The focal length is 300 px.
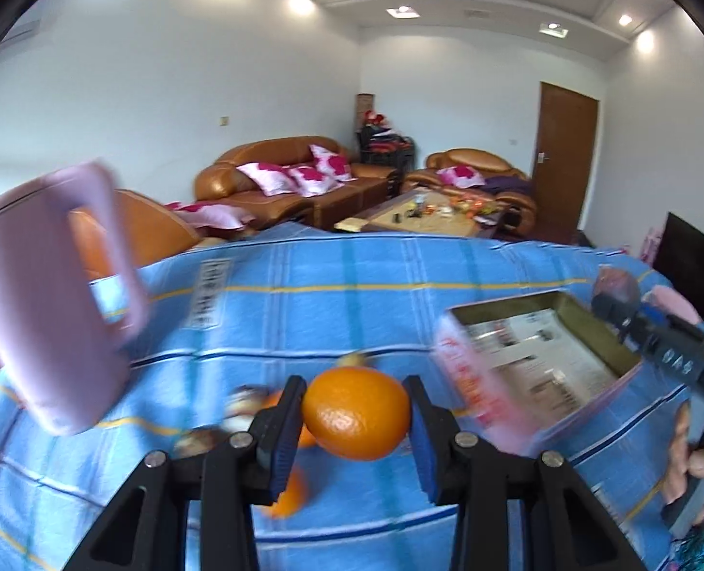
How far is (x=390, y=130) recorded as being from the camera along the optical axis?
3583 millimetres

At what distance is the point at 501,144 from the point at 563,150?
2.976ft

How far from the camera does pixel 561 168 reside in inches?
121.33

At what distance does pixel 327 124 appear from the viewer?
3.40 metres

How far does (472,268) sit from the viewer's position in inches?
13.82

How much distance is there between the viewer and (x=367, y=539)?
0.419ft

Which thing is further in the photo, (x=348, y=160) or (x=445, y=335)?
(x=348, y=160)

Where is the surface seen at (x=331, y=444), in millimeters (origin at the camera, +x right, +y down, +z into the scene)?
(-7, 54, 90)

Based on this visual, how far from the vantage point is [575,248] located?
40.3 centimetres

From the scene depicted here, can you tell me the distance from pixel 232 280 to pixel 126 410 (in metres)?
0.18

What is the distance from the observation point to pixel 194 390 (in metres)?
0.22

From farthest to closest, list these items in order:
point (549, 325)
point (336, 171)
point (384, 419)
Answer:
point (336, 171), point (549, 325), point (384, 419)

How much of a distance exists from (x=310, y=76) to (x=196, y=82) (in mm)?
1570

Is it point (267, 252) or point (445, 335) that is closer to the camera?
point (445, 335)

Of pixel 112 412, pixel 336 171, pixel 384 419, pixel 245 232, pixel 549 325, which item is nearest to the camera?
pixel 384 419

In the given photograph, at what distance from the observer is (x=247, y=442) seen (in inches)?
2.72

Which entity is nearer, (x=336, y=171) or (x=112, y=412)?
(x=112, y=412)

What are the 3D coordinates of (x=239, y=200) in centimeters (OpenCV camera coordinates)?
(-78.8, -61.0, 192.7)

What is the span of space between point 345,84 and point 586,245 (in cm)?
387.0

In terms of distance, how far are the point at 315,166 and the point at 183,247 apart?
7.277 ft

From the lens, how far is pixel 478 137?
345.1cm

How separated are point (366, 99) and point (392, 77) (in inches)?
21.43

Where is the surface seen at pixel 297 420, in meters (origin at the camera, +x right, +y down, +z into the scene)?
(-0.019, 0.045, 0.092)
